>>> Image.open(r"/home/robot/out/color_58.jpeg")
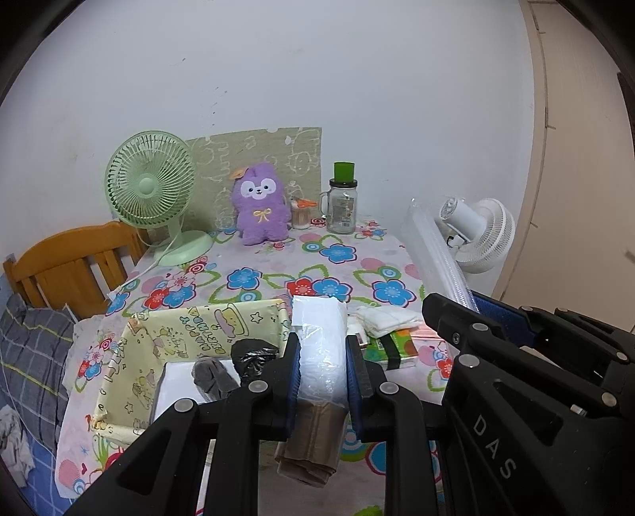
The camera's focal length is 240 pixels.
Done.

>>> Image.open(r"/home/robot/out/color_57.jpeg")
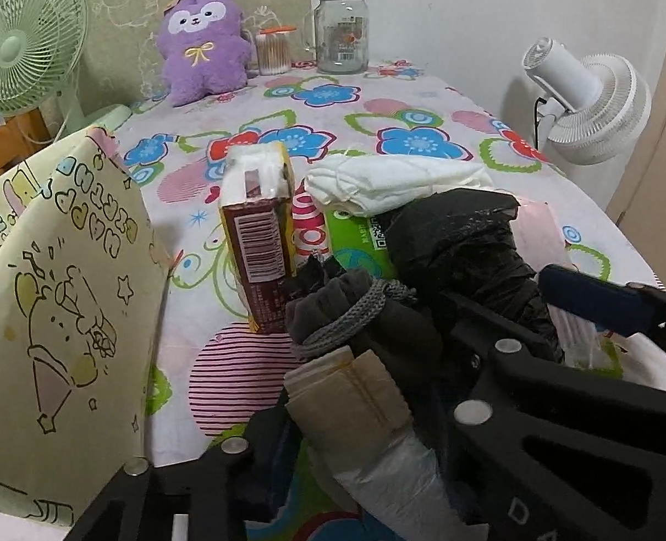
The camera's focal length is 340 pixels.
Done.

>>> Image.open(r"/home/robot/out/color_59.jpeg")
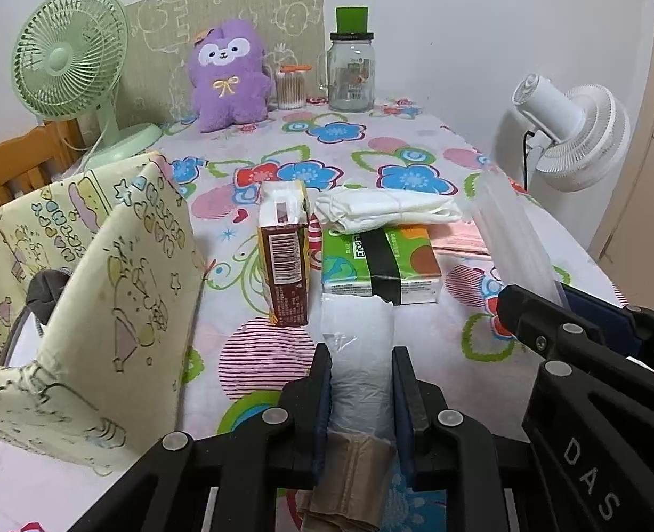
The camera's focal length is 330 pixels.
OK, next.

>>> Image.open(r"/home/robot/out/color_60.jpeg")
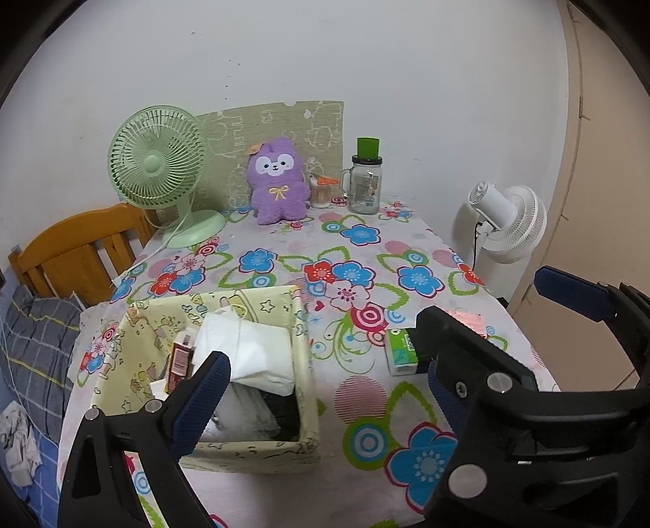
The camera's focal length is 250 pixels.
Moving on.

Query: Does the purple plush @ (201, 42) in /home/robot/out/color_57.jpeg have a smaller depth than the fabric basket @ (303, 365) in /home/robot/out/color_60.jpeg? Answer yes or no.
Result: No
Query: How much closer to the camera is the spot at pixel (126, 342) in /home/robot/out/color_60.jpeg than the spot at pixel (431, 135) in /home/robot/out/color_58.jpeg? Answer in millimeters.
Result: 482 millimeters
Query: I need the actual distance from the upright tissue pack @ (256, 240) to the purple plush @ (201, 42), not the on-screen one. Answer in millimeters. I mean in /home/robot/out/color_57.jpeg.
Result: 443 millimeters
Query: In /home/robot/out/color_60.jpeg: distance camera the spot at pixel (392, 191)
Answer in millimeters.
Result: 717 millimeters
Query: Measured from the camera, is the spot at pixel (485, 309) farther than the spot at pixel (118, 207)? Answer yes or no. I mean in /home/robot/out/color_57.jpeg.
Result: No
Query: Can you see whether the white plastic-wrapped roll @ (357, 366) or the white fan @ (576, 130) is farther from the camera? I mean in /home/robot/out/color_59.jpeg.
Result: The white fan
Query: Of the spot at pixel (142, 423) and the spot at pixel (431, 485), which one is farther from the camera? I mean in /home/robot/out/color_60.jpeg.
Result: The spot at pixel (431, 485)
